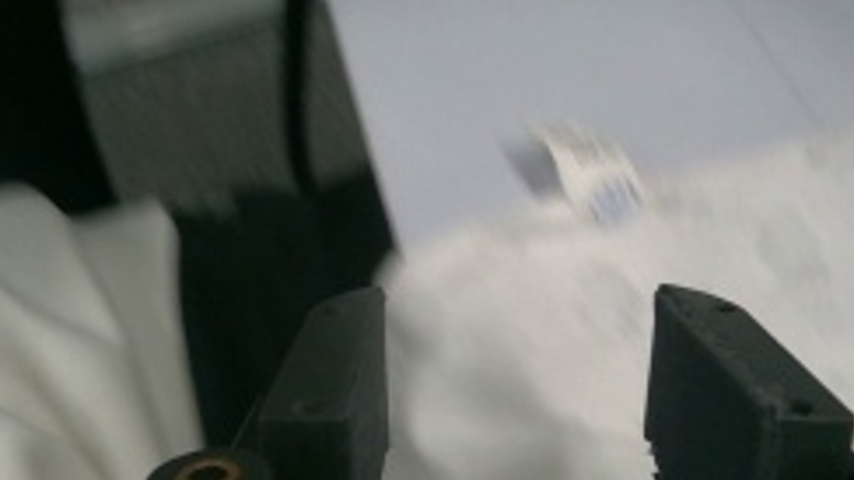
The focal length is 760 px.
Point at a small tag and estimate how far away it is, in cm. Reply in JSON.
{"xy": [593, 166], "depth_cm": 18.9}
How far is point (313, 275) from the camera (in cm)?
27.2
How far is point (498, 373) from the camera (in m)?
0.17
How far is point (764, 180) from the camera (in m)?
0.18
